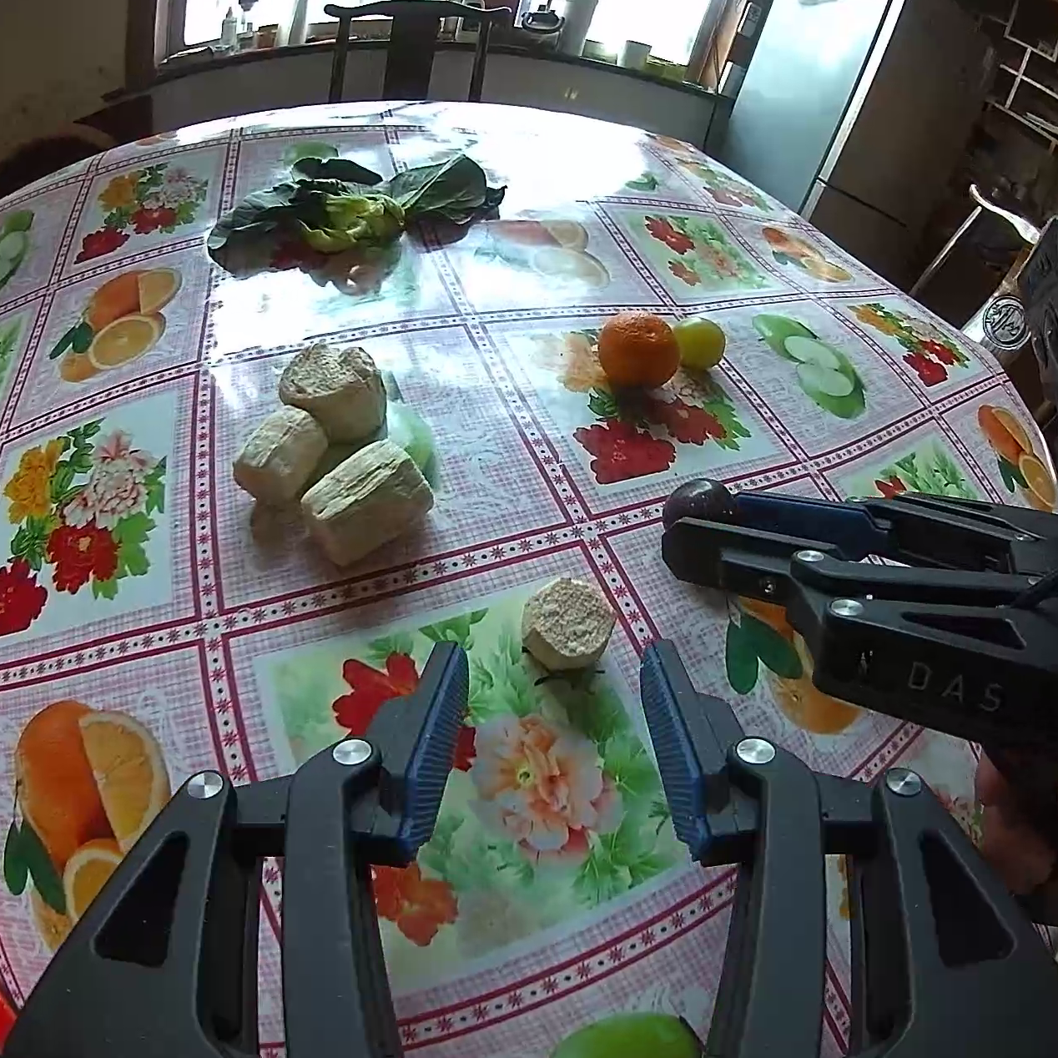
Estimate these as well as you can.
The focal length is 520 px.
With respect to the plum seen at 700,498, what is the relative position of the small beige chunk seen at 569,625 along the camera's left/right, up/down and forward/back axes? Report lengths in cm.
Left: 4.4 cm, down: 3.4 cm, back: 3.1 cm.
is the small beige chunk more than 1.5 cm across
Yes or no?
Yes.
